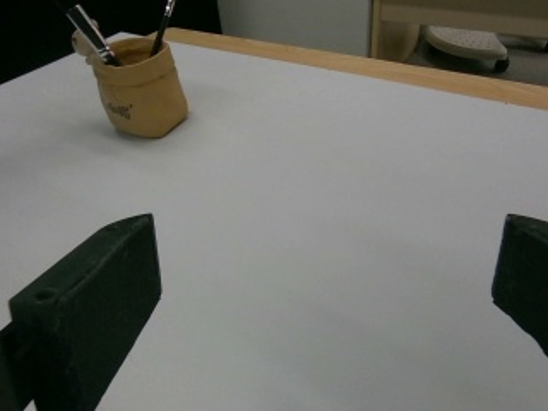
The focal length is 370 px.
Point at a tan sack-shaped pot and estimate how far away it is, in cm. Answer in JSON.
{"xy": [139, 88], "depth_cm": 34.2}
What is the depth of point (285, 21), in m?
1.537
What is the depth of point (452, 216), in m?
0.267
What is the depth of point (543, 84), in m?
1.578
